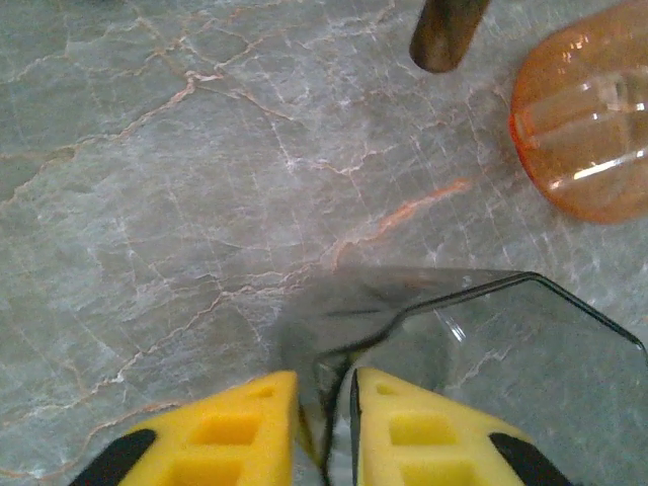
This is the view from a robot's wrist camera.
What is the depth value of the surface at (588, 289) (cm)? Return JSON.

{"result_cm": 21.3}

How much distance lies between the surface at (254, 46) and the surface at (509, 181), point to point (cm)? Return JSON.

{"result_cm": 14.1}

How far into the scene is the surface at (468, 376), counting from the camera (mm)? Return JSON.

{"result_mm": 189}

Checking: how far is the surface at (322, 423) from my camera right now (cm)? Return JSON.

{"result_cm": 16.4}

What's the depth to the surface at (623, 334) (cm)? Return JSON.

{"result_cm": 22.0}

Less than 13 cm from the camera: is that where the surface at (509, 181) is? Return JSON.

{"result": false}

